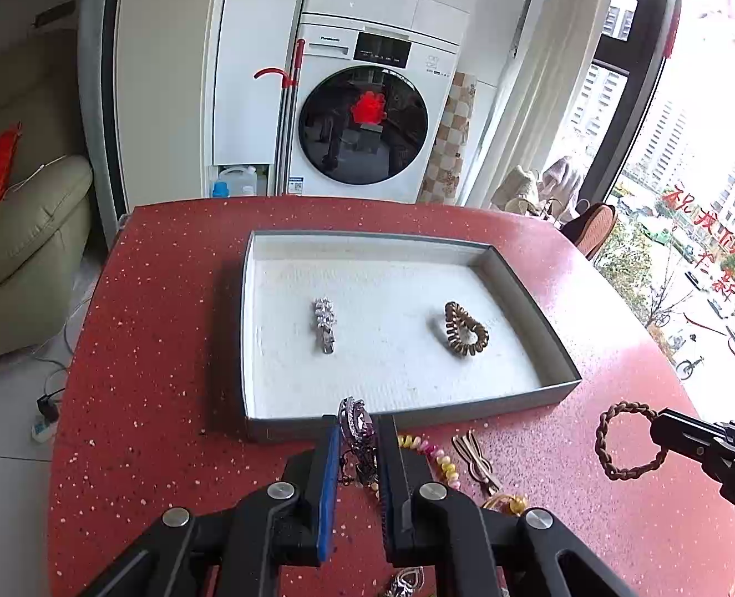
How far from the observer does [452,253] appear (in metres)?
0.408

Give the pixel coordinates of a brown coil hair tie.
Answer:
(463, 329)

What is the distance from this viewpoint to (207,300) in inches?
11.83

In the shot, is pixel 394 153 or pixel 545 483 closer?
pixel 545 483

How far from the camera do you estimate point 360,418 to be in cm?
11.6

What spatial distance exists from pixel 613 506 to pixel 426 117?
4.417 ft

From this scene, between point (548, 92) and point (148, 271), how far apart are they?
132.2 centimetres

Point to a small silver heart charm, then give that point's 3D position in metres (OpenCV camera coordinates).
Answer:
(402, 588), at (0.022, 0.170, 0.148)

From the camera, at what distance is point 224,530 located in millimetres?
60

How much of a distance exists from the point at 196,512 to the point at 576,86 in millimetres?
1413

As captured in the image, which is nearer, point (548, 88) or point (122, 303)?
point (122, 303)

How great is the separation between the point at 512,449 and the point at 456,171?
1.429m

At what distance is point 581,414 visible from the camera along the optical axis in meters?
0.284

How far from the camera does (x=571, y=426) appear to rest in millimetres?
271

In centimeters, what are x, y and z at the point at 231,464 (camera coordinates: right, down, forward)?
(-9.1, 10.8, 19.5)

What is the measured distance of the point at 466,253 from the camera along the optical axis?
413mm

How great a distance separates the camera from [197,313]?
28.6 cm

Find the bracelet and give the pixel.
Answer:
[627, 446]

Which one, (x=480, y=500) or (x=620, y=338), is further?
(x=620, y=338)

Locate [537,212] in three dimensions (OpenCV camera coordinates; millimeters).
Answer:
(517, -274, 933)

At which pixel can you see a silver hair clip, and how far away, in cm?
[325,321], 29.3 cm
